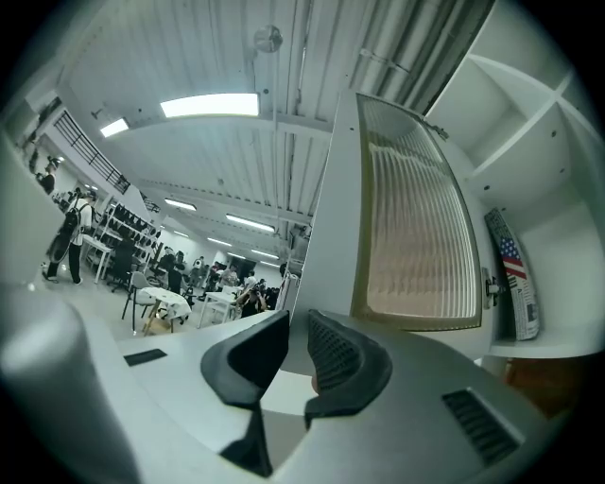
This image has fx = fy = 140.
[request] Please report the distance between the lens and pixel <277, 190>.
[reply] 8.1 feet
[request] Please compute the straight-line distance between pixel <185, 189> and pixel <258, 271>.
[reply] 10.4 feet
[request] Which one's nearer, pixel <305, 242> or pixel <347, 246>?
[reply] pixel <347, 246>
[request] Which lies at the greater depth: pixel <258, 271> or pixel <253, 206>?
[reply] pixel <258, 271>
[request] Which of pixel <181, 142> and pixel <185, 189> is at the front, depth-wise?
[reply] pixel <181, 142>
